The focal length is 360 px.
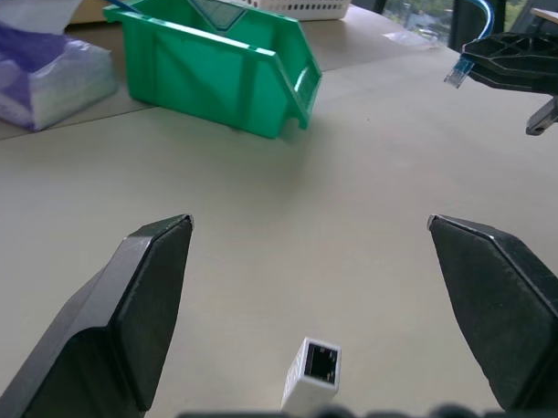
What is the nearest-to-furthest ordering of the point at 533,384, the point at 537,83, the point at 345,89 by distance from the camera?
the point at 533,384 → the point at 537,83 → the point at 345,89

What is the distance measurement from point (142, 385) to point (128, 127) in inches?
10.13

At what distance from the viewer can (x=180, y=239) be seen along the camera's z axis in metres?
0.094

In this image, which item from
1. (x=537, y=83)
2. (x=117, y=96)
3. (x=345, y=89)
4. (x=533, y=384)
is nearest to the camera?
(x=533, y=384)

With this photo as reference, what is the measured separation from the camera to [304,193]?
277 mm

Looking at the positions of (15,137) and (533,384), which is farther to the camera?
(15,137)

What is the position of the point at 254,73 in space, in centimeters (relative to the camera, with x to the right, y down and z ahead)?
(-1.8, -10.2, 26.9)

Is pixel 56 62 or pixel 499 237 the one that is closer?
pixel 499 237

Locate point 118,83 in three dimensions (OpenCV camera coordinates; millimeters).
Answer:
(-149, -117, 332)

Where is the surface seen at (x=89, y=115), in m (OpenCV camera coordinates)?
(-0.153, -0.076, 0.289)

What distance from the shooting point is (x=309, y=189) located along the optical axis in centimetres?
28.1

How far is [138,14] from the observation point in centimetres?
26.8

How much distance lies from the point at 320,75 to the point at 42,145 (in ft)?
0.815

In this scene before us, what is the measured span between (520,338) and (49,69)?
0.988ft

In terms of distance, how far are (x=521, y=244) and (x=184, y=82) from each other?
27.4 cm

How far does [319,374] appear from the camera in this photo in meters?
0.149

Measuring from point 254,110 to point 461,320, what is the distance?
0.243 metres

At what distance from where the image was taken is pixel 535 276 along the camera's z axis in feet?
0.222

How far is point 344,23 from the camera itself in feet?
2.126

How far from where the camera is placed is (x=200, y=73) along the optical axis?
28.2 centimetres

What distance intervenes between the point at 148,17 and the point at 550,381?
11.96 inches

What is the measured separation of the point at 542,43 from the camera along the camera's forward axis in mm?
226

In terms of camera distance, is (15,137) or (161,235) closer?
(161,235)
